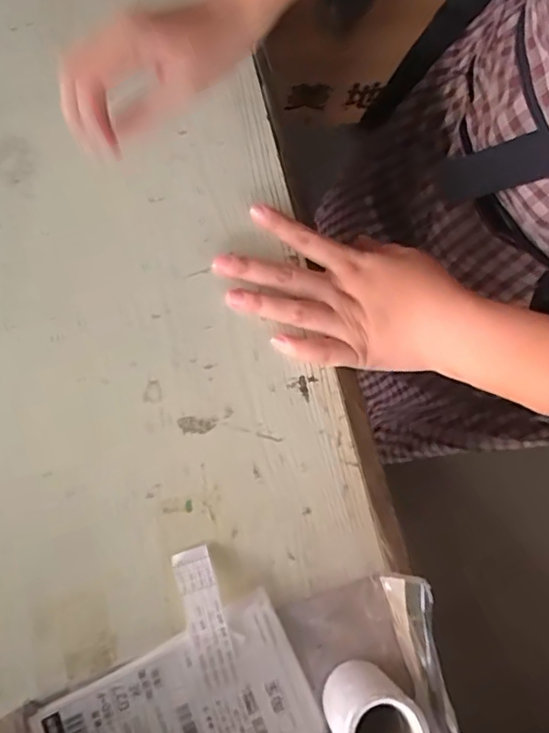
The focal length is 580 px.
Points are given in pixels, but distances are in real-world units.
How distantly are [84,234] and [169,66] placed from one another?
0.128 meters

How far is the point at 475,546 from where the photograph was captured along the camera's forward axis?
1.577 meters

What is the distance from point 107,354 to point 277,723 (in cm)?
23.1

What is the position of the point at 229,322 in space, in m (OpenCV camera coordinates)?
(-0.031, -0.032, 0.390)

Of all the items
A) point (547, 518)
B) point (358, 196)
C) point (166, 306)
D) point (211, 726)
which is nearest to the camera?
point (211, 726)

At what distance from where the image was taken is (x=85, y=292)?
15.21 inches

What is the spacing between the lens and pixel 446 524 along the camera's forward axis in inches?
62.96

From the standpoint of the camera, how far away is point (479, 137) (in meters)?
0.411

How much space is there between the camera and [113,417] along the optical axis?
367 mm

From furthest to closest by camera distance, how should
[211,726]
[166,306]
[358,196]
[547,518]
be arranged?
[547,518] > [358,196] > [166,306] > [211,726]

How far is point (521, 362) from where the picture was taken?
34.0 cm

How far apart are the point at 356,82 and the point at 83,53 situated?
0.867 meters

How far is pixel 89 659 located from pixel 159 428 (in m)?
0.130

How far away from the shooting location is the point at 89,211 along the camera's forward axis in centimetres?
39.8

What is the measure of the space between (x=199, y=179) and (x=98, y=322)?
0.128 meters

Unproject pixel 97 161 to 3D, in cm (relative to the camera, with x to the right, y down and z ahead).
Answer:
(-12.8, -14.9, 40.0)

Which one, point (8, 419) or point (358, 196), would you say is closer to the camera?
point (8, 419)

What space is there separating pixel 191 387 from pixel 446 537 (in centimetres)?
137.9

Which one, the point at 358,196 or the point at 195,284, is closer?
the point at 195,284

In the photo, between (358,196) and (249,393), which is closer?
(249,393)

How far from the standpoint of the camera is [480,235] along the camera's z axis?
1.625 ft

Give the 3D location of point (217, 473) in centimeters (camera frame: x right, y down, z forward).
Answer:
(-3.6, 6.4, 36.8)

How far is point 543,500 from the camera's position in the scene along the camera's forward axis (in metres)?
1.606
